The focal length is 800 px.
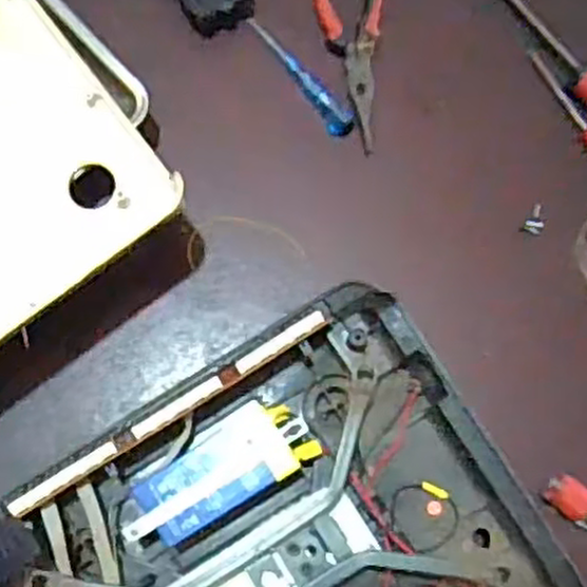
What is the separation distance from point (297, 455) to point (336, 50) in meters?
0.310

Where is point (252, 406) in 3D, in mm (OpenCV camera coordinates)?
(-28, 79, 536)

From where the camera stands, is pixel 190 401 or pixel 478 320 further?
pixel 478 320

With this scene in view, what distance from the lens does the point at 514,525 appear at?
49.5 centimetres

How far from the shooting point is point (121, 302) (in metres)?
0.585

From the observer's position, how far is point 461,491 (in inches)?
19.98

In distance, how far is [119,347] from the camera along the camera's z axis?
1.893 feet

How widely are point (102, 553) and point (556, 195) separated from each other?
0.404 metres

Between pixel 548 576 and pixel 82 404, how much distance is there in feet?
1.105

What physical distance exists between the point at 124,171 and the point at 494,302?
28.2cm

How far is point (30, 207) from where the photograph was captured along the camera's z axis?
54.4 centimetres

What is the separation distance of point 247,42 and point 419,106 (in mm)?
138

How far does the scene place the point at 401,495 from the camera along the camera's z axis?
0.512 meters

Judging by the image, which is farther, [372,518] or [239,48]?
[239,48]

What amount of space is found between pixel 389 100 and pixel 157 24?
184 mm

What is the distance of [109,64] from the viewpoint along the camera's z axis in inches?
22.31

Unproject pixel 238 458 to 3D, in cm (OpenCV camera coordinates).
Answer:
(-3.5, 10.6, 49.2)

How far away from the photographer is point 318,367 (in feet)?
1.796

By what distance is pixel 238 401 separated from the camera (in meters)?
0.541

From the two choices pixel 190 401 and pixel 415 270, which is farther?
pixel 415 270

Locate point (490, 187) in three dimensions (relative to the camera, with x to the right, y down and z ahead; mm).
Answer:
(141, -72, 607)
